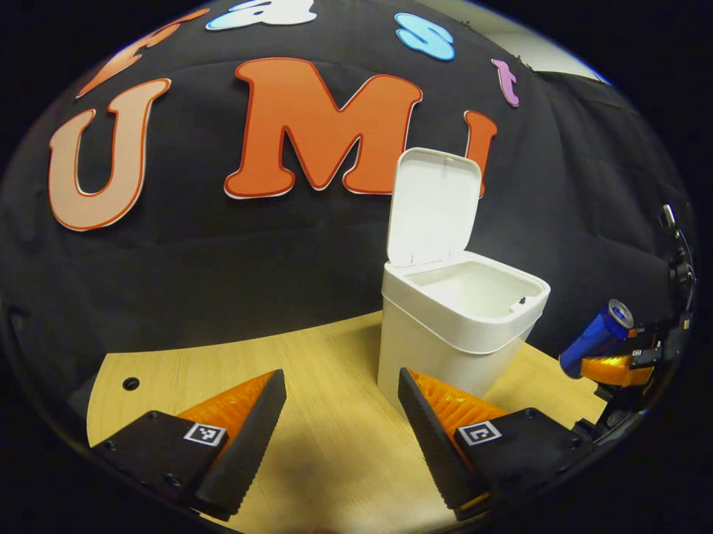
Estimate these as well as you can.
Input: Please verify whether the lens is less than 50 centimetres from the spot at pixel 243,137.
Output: Yep.
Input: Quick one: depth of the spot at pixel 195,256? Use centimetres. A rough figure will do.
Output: About 35 centimetres.
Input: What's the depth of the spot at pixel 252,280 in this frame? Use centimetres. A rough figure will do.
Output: Looks like 45 centimetres.
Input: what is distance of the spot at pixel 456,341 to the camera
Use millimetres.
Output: Its depth is about 237 millimetres.
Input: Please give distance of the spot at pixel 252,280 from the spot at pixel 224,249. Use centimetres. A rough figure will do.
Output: The distance is about 10 centimetres.
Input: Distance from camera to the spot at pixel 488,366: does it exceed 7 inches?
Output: Yep.
